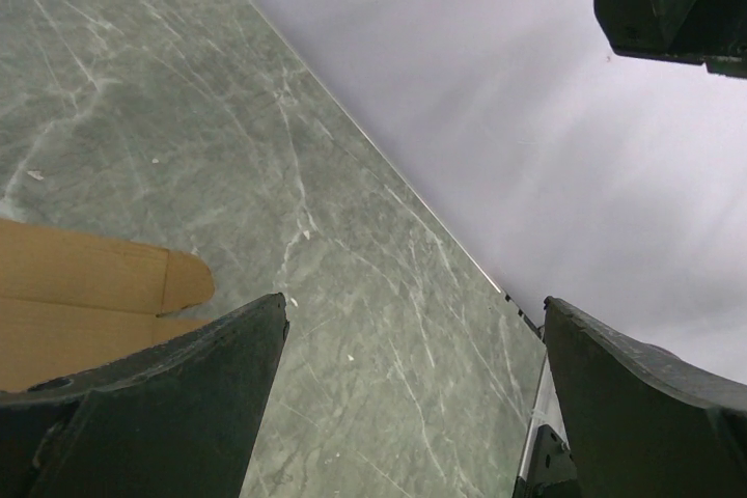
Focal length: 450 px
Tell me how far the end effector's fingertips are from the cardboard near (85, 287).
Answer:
Around 23.8 cm.
